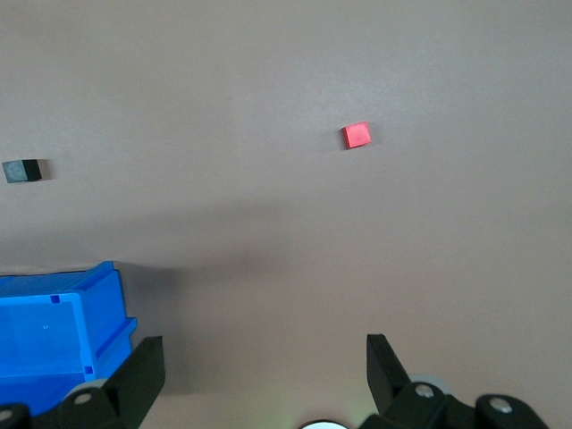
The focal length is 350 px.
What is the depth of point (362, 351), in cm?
66.4
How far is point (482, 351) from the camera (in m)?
0.658
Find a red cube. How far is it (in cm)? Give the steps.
Position in the image: (356, 134)
Edge pixels: (344, 138), (369, 132)
Size in pixels = sqrt((369 - 344)^2 + (138 - 132)^2) = 26 px
True size ≈ 4.0 cm
Depth = focal length * true size / size in pixels = 350 * 4.0 / 26 = 53.8 cm
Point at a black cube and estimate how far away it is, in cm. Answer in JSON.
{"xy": [23, 170], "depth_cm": 57.0}
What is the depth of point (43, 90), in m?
0.585
